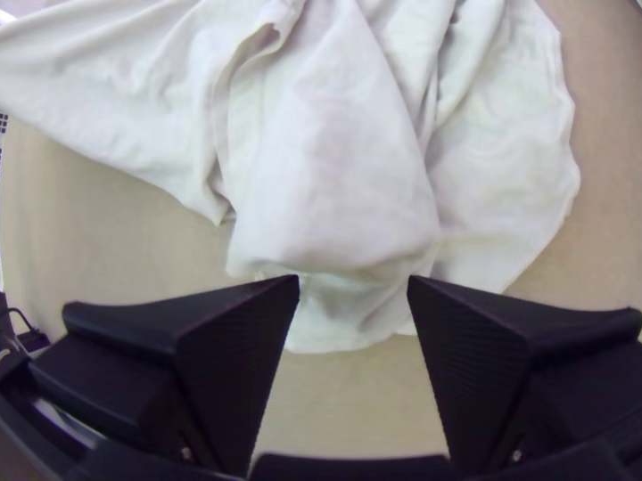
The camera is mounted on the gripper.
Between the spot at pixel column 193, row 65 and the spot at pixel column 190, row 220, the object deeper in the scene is the spot at pixel column 190, row 220.
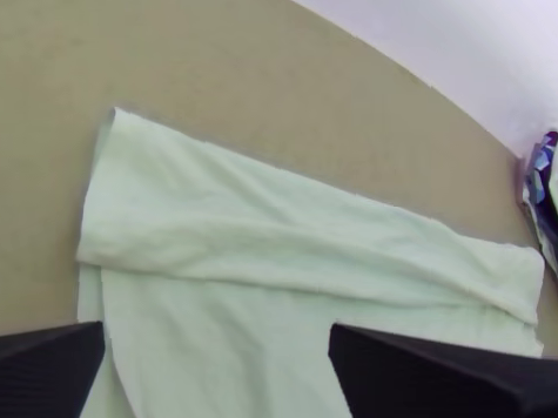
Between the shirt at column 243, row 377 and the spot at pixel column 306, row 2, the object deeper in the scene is the spot at pixel column 306, row 2.
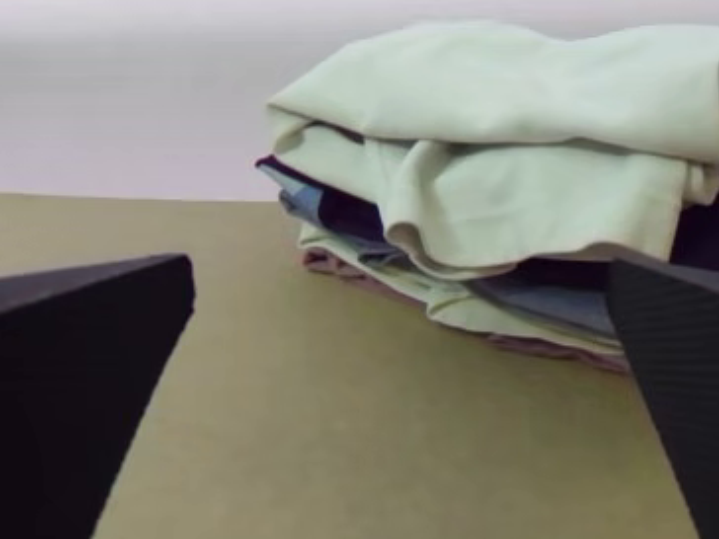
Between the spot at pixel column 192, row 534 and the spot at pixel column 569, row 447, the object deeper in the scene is the spot at pixel column 569, row 447.
